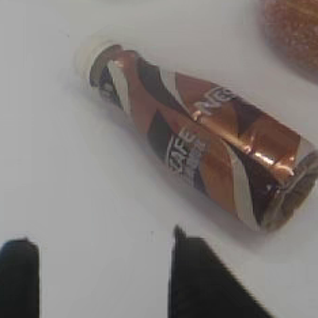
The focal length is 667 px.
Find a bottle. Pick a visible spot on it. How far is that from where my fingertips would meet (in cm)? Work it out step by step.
Where the fingertips would meet: pixel (104, 286), depth ≈ 12.0 cm
Bottle: pixel (207, 135), depth ≈ 36.5 cm
Ahead = object depth - fingertip depth = 36.5 - 12.0 = 24.5 cm
Right of the fingertips ≈ 6.1 cm
Down from the fingertips ≈ -1.8 cm
Distance = √(ahead² + right² + down²) = √(24.5² + 6.1² + (-1.8)²) = 25.3 cm
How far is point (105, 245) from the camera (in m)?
0.386
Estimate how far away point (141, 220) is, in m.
0.395
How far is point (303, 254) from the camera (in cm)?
37.9
